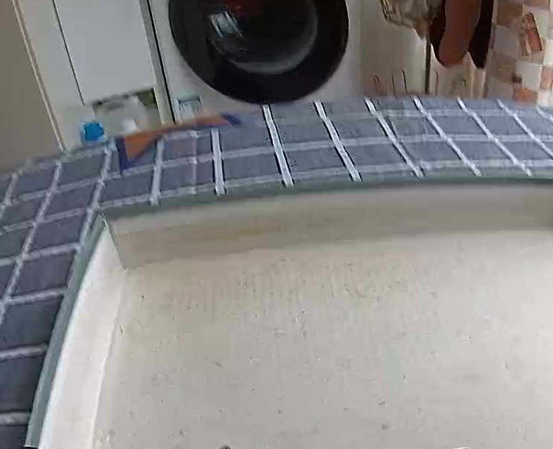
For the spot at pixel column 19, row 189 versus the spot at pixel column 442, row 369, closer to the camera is the spot at pixel column 442, row 369.
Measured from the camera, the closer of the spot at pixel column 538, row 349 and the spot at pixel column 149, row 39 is the spot at pixel column 538, row 349.
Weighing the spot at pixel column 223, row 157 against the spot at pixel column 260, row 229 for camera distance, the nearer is the spot at pixel column 260, row 229.
